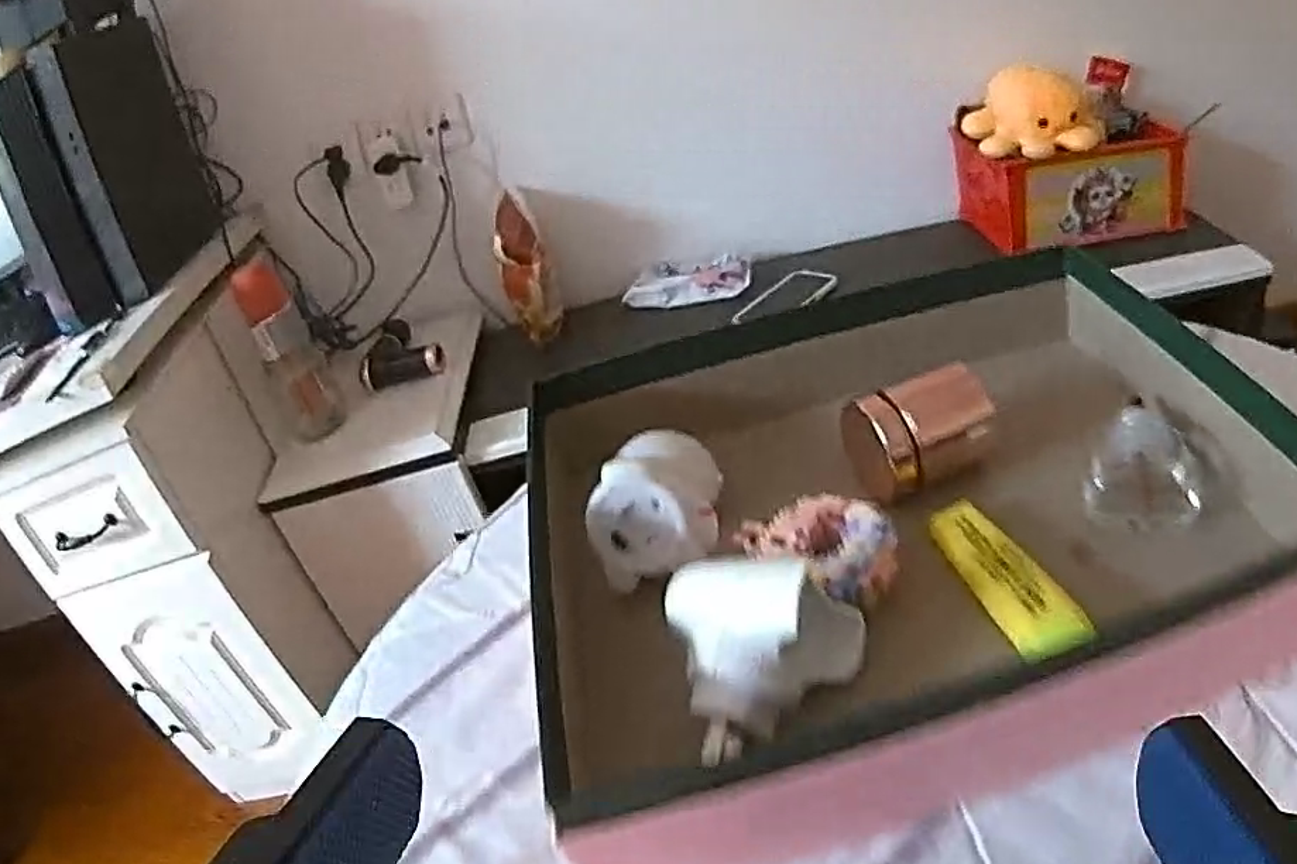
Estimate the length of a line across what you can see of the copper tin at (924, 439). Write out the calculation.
Actual size ≈ 4.4 cm
Edge pixels: (902, 383), (941, 483)
Size in the image = sqrt((941 - 902)^2 + (483 - 383)^2) = 107 px
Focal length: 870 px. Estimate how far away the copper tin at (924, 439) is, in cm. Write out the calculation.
Depth = focal length * actual size / size in the image = 870 * 4.4 / 107 = 35.8 cm
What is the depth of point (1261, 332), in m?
1.186
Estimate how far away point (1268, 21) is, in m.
1.253
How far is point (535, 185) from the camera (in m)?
1.226
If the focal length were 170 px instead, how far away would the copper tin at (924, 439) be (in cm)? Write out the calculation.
Depth = focal length * actual size / size in the image = 170 * 4.4 / 107 = 7.0 cm
